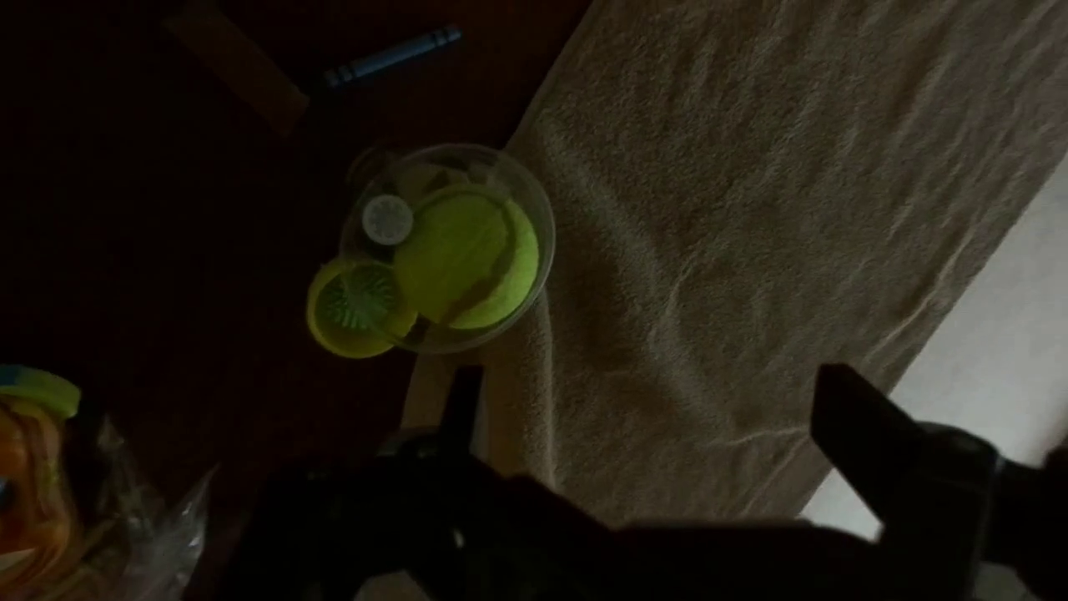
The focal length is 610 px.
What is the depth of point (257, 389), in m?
0.371
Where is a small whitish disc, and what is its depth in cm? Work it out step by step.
Position in the image: (387, 219)
Opposite edges: (361, 220), (413, 220)
Apparent size = 413 − 361 = 52 px
True size ≈ 1.9 cm
Distance = focal length × true size ÷ apparent size = 610 × 1.9 ÷ 52 = 22.3 cm
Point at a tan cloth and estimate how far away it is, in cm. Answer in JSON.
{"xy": [735, 209], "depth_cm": 46.1}
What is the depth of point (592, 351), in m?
0.458
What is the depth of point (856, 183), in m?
0.506
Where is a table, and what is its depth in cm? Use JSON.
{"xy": [183, 241], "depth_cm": 31.6}
